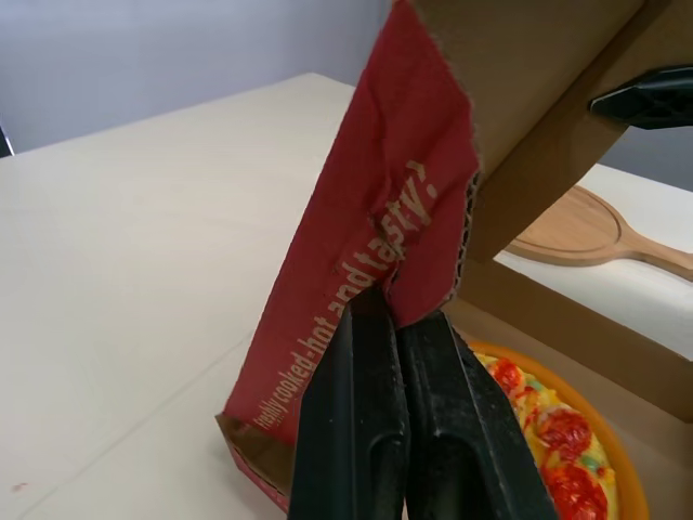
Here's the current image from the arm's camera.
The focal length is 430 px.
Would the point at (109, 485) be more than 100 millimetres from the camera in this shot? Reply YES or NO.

YES.

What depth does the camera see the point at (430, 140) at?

65 millimetres.

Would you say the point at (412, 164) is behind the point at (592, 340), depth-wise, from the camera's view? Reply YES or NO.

NO.

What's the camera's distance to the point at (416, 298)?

72 millimetres.

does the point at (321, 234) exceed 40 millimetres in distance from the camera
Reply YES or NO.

YES.

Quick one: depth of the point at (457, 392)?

63 millimetres.

